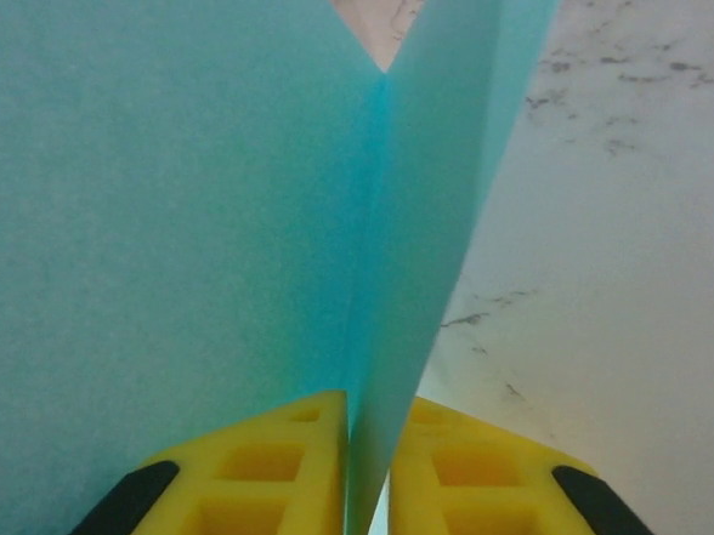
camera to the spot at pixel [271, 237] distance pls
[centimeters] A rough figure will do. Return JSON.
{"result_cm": 9}
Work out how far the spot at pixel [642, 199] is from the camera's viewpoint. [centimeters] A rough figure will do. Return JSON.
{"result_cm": 8}
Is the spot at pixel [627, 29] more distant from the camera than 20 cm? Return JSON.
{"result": false}
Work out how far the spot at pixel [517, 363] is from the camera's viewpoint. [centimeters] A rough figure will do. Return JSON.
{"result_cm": 9}
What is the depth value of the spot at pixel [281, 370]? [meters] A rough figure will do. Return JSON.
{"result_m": 0.09}
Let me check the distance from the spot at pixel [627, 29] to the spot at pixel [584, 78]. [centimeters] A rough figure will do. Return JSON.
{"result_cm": 1}
